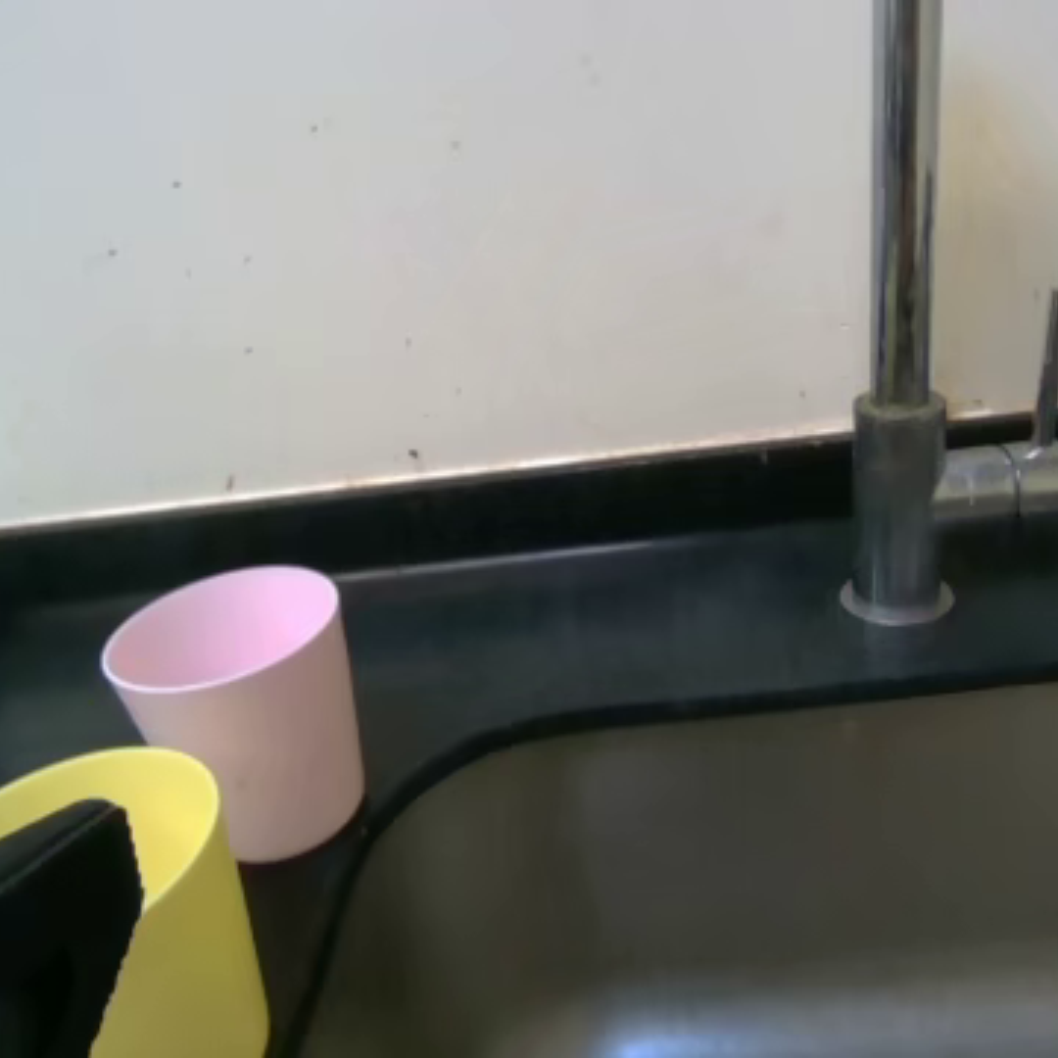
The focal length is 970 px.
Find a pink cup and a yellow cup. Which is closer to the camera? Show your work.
Pink cup: pixel (242, 686), depth ≈ 28.8 cm
Yellow cup: pixel (189, 994), depth ≈ 22.3 cm
Depths: 22.3 < 28.8
Answer: yellow cup
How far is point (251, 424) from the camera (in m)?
0.484
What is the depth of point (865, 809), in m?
0.354
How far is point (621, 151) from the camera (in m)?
0.431
